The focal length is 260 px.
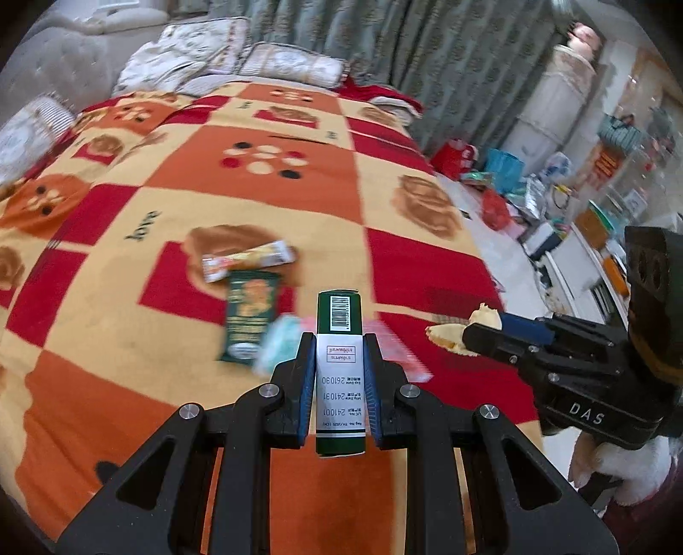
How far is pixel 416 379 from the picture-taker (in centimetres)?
20.6

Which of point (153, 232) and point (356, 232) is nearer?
point (153, 232)

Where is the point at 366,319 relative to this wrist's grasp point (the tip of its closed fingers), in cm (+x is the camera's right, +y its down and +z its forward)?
(2.9, 0.6, 13.1)

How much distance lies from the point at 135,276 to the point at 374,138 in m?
0.62

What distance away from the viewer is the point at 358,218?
366mm

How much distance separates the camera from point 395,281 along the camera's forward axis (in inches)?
12.13

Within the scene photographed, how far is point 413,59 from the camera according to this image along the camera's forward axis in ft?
4.61

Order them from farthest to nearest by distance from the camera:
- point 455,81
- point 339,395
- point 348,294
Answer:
point 455,81, point 348,294, point 339,395

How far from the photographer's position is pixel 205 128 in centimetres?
43.5

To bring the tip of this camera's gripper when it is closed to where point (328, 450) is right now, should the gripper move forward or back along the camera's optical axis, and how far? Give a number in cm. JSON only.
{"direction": "back", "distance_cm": 4.2}

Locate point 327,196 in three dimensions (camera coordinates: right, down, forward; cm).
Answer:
(-1.6, -12.3, 37.9)

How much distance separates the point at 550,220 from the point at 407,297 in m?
2.05

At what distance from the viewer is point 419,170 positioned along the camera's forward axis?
560 mm

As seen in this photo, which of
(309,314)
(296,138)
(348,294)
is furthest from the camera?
(296,138)

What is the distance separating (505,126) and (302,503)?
2721 mm

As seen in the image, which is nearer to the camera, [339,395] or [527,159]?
[339,395]

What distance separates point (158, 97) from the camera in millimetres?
722

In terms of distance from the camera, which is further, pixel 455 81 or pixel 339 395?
pixel 455 81

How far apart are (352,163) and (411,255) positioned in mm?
239

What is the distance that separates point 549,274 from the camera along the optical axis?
1.41 meters

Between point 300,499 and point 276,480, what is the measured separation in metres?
0.02

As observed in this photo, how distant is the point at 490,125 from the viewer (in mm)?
1790

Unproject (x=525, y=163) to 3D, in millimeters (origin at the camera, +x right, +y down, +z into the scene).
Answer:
(1620, -999, 1694)

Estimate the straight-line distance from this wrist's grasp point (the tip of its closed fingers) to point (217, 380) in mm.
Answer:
120

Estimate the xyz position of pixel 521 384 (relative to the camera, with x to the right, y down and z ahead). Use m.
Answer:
(0.243, 0.140, 0.266)

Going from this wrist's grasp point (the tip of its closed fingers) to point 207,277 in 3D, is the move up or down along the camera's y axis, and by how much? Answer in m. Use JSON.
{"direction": "up", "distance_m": 0.036}

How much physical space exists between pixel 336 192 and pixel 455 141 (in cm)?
197.9
